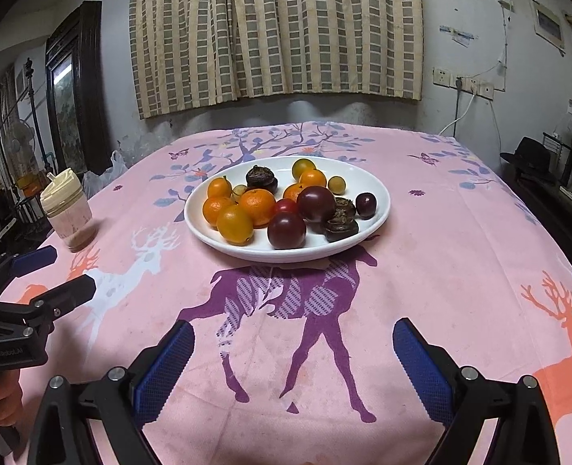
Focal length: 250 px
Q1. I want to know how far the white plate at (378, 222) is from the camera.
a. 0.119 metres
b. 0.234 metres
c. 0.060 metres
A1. b.

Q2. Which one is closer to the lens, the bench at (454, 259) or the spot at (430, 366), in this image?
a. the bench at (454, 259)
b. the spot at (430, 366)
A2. b.

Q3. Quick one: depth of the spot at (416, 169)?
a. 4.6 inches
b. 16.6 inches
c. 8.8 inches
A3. b.

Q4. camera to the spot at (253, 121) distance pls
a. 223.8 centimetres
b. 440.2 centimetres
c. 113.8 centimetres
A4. c.

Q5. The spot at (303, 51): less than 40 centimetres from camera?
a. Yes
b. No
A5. b.

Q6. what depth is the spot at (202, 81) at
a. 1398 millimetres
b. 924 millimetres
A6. b.

